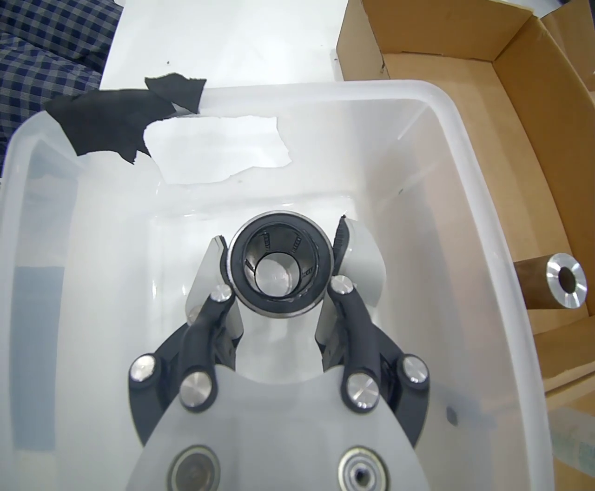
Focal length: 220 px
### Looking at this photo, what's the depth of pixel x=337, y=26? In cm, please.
Roughly 24.5 cm.

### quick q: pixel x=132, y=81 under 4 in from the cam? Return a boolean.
False

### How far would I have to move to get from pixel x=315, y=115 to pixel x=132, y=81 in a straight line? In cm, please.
Roughly 22.0 cm.

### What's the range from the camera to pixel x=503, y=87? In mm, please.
Roughly 236 mm.

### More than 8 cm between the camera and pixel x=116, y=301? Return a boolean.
True

